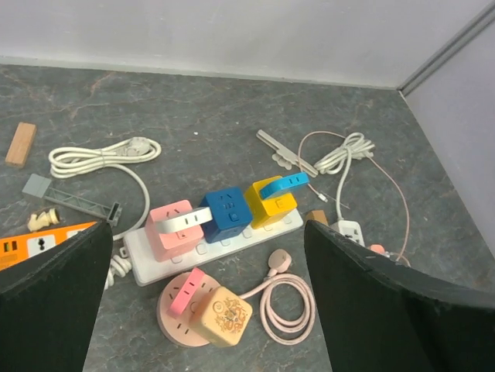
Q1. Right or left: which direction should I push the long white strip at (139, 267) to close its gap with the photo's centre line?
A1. right

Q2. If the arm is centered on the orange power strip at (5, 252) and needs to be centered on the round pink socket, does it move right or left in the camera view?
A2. right

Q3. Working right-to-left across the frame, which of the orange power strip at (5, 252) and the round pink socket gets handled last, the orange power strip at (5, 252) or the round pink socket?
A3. the orange power strip

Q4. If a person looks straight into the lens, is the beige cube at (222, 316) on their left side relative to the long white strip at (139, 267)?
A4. yes

